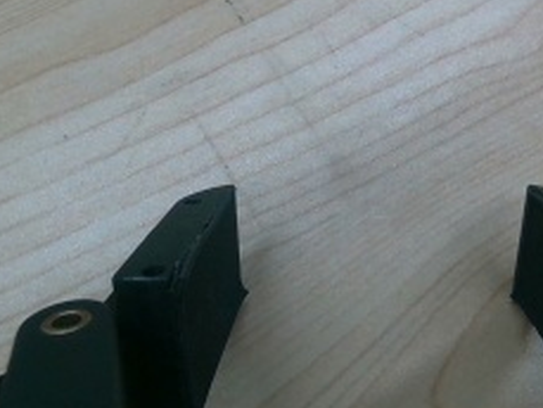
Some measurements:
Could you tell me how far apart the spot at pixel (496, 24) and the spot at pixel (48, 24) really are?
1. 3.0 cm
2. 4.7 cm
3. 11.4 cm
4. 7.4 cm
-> 3. 11.4 cm
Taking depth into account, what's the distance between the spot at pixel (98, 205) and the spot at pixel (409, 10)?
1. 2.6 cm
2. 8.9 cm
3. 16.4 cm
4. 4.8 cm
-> 2. 8.9 cm
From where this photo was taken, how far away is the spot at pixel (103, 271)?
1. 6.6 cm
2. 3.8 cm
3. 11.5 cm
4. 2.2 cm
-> 3. 11.5 cm
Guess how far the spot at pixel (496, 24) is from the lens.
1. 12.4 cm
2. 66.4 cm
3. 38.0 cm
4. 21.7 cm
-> 1. 12.4 cm
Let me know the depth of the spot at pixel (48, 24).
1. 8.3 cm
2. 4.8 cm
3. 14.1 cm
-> 3. 14.1 cm
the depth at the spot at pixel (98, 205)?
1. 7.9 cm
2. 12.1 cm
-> 2. 12.1 cm
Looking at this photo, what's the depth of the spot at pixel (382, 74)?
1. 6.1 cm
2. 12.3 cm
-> 2. 12.3 cm
